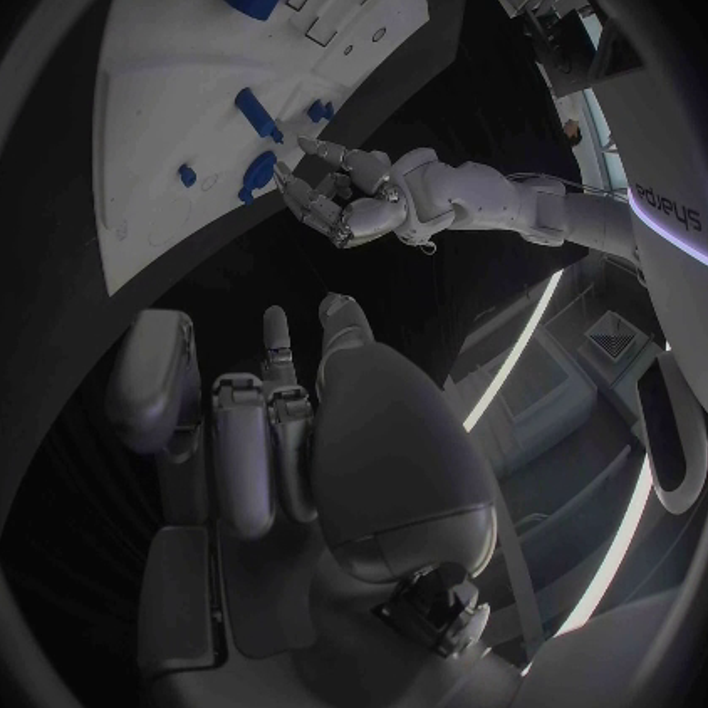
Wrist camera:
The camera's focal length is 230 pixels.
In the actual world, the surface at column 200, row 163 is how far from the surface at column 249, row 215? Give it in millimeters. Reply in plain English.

Taking depth into account, the surface at column 200, row 163 and the surface at column 249, row 215 are 289 millimeters apart.

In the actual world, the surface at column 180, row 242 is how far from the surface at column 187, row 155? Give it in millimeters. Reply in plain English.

Taking depth into account, the surface at column 180, row 242 and the surface at column 187, row 155 are 163 millimeters apart.

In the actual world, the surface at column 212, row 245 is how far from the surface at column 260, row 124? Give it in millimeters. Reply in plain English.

Taking depth into account, the surface at column 212, row 245 and the surface at column 260, row 124 are 307 millimeters apart.

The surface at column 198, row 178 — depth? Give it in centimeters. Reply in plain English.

The surface at column 198, row 178 sits 16.6 centimeters from the camera.

